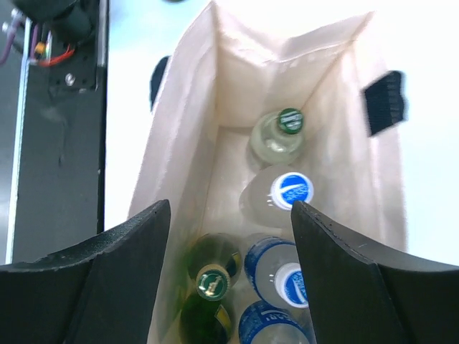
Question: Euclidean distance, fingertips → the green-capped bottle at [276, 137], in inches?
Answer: about 6.3 in

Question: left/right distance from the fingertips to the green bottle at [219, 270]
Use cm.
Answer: 1.0 cm to the left

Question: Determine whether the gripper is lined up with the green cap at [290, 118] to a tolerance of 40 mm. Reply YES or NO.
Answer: NO

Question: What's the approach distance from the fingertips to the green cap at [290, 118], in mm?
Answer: about 134 mm

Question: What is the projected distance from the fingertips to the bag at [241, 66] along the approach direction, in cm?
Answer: about 15.3 cm

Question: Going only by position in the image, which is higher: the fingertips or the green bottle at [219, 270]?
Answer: the fingertips

